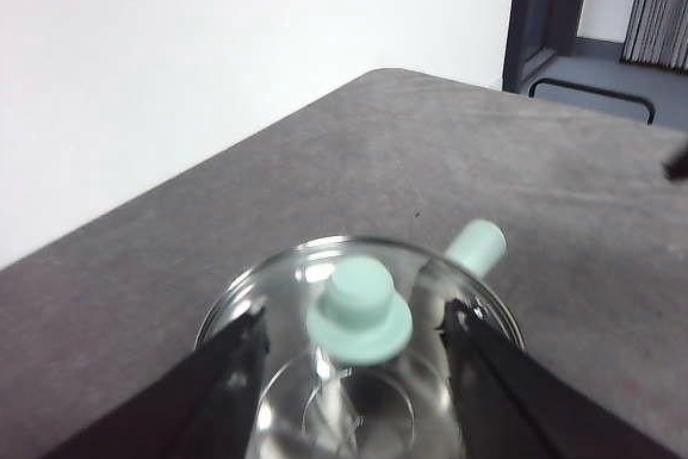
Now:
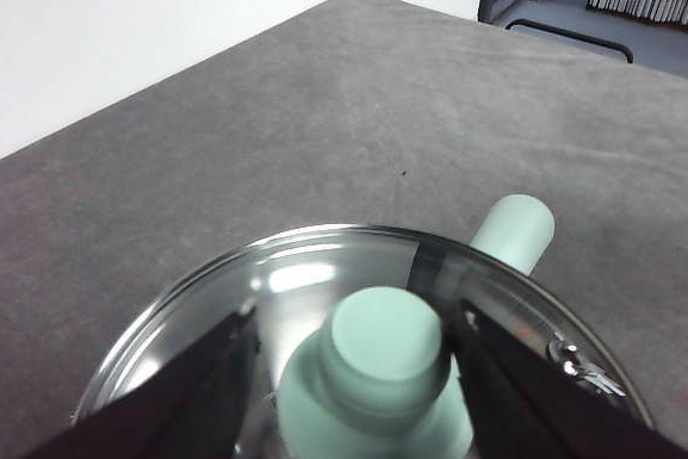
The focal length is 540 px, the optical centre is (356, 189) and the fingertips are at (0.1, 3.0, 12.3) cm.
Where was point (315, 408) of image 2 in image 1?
[326, 320]
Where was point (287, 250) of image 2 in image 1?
[317, 254]
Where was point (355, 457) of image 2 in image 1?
[347, 341]
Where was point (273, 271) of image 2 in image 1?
[308, 268]
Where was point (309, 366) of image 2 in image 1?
[323, 303]
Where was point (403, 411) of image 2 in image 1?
[369, 314]
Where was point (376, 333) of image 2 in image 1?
[356, 278]
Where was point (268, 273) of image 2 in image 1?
[305, 269]
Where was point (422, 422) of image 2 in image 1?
[381, 325]
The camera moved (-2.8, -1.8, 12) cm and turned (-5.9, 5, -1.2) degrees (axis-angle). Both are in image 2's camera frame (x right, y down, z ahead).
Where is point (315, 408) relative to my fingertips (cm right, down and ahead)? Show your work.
Same point in image 1: (326, 320)
Lens distortion: small
Corrected for the turn = (326, 320) rotated by (5.9, -5, 1.2) degrees = (277, 262)
Shift in y = 262 - 408 = -146 px
Pixels from centre = 262 - 189 = 73 px
Depth = (focal length * move down - pixels from centre * move ahead) / shift = (540 * (-1.8) - 73 * 12) / (-146) = (-972 - 876) / (-146) = -1848 / (-146) = 12.7 cm
Right of the camera = (x - centre x) * depth / focal length = (315 - 356) * 12.7 / 540 = -1.0 cm
Down from the camera = (y - centre y) * depth / focal length = (408 - 189) * 12.7 / 540 = 5.2 cm
From the fingertips = (right, down, depth) - fingertips = (-1.0, 5.2, 12.7) - (0.1, 3.0, 12.3) = (-1.1, 2.2, 0.4) cm
Would the fingertips close on that exact spot? no
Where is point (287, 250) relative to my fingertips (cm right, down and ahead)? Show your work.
Same point in image 1: (317, 254)
Lens distortion: small
Corrected for the turn = (317, 254) rotated by (5.9, -5, 1.2) degrees = (269, 197)
Shift in y = 197 - 250 = -53 px
Pixels from centre = 197 - 189 = 8 px
Depth = (focal length * move down - pixels from centre * move ahead) / shift = (540 * (-1.8) - 8 * 12) / (-53) = (-972 - 96) / (-53) = -1068 / (-53) = 20.2 cm
Right of the camera = (x - centre x) * depth / focal length = (287 - 356) * 20.2 / 540 = -2.6 cm
Down from the camera = (y - centre y) * depth / focal length = (250 - 189) * 20.2 / 540 = 2.3 cm
From the fingertips = (right, down, depth) - fingertips = (-2.6, 2.3, 20.2) - (0.1, 3.0, 12.3) = (-2.7, -0.7, 7.9) cm
Would the fingertips close on that exact spot? no
